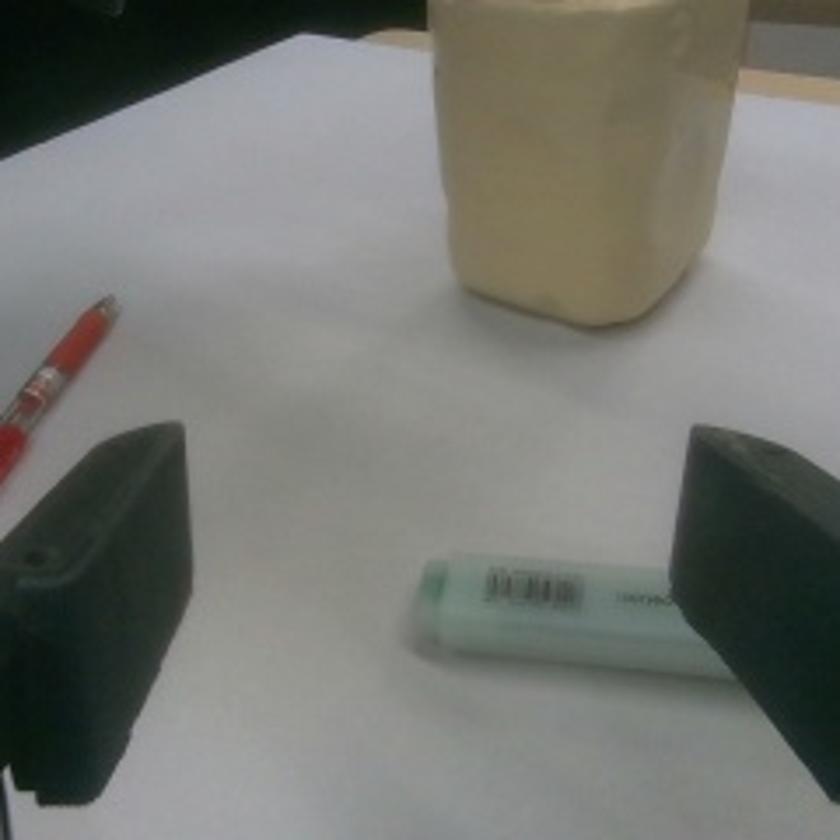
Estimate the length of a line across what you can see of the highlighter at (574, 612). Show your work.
True size ~ 2.3 cm
Edges: (570, 663), (579, 566)
Size in the image = sqrt((579 - 570)**2 + (663 - 566)**2) = 97 px
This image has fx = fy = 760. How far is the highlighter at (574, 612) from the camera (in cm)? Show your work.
Depth = focal length * true size / size in the image = 760 * 2.3 / 97 = 18.0 cm
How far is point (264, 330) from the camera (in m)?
0.314
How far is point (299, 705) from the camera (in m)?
0.187
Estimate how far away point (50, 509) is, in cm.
7.8
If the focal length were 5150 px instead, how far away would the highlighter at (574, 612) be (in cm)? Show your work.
Depth = focal length * true size / size in the image = 5150 * 2.3 / 97 = 122.1 cm
